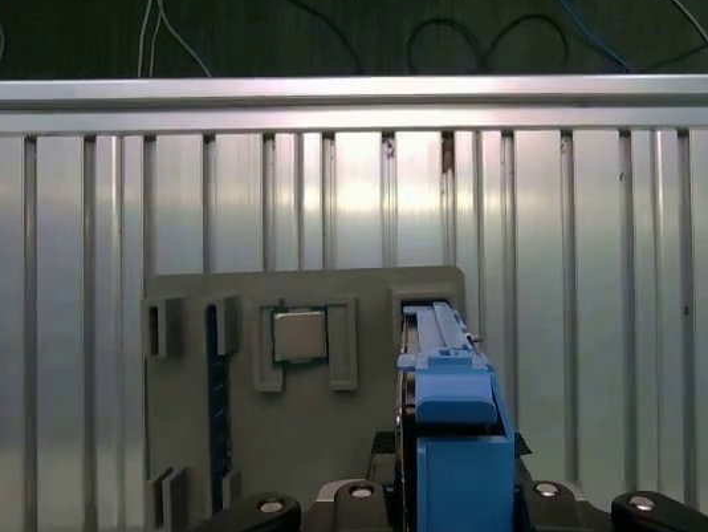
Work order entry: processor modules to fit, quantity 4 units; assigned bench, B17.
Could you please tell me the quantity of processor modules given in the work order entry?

4 units

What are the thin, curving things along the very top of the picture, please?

Cables

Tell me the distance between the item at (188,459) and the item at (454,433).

Straight-line distance, the item at (188,459) to the item at (454,433): 28.3 cm.

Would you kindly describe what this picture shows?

A grey holder with a square, silver-topped chip sits on a grooved metal surface, with a blue part and black gripper parts in the foreground and cables on a dark green area behind.

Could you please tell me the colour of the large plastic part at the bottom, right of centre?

Blue

